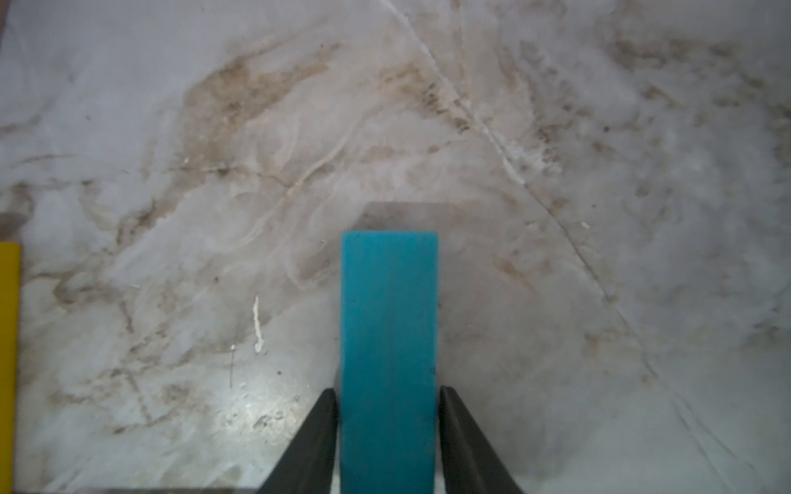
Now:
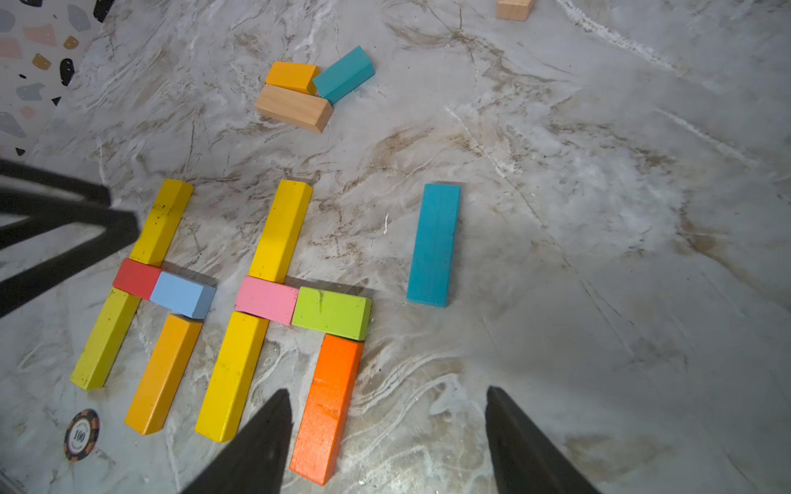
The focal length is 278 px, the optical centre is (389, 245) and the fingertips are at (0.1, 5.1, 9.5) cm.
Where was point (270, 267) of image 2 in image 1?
out of view
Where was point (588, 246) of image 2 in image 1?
[687, 332]
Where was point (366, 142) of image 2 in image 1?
[152, 88]
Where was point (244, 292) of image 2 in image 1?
out of view
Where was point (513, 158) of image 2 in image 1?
[540, 135]
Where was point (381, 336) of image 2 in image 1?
out of view
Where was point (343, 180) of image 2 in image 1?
[109, 210]
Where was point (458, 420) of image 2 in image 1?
out of view
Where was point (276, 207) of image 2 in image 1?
out of view
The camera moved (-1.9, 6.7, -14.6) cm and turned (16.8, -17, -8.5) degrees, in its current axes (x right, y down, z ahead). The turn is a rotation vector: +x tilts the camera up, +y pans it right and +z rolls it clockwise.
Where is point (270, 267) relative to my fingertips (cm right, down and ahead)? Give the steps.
Match in image 1: out of view, so can't triangulate
Depth by eye ~ 24.3 cm
Right of the camera ~ -10.5 cm
Down from the camera ~ 1.8 cm
From the fingertips = (right, down, depth) - fingertips = (-10.5, 1.8, 24.3) - (0.1, 5.1, 9.5) = (-10.6, -3.3, 14.8) cm
Between the fingers? no
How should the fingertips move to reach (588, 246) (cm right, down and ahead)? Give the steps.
Match in image 1: (687, 332)
Lens distortion: small
Corrected for the turn = (687, 332) rotated by (-16.8, 17, 8.5) degrees = (1066, 638)
Disparity in x = 1066 - 588 = 478 px
Pixels from centre = 1066 - 389 = 677 px
Depth = (focal length * move right - pixels from centre * move ahead) / disparity = (278 * (-1.9) - 677 * (-14.6)) / 478 = (-528.2 - (-9884.2)) / 478 = 9356 / 478 = 19.6 cm
Right of the camera = (x - centre x) * depth / focal length = (588 - 389) * 19.6 / 278 = 14.0 cm
Down from the camera = (y - centre y) * depth / focal length = (246 - 245) * 19.6 / 278 = 0.1 cm
From the fingertips = (right, down, depth) - fingertips = (14.0, 0.1, 19.6) - (0.1, 5.1, 9.5) = (13.9, -5.0, 10.1) cm
Between the fingers? no
